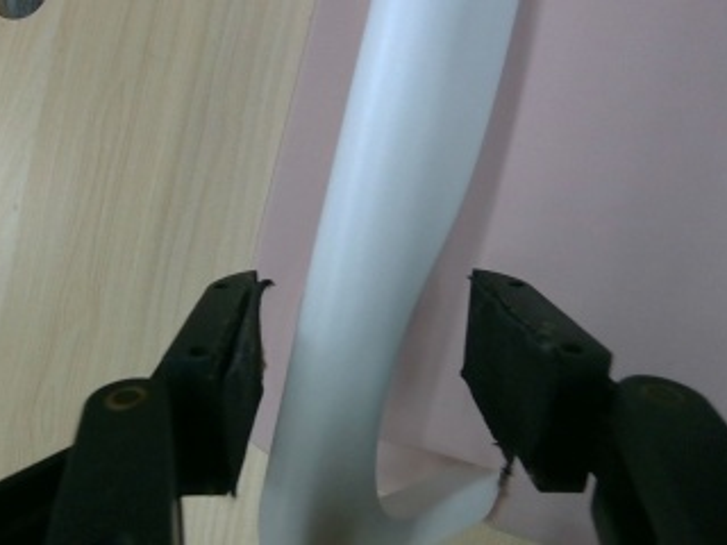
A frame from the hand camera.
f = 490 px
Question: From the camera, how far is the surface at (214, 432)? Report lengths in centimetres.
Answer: 7.3cm

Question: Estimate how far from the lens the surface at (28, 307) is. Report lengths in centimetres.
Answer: 30.2cm

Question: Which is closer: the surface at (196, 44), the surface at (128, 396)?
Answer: the surface at (128, 396)

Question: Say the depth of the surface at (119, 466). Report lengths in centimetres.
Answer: 5.6cm

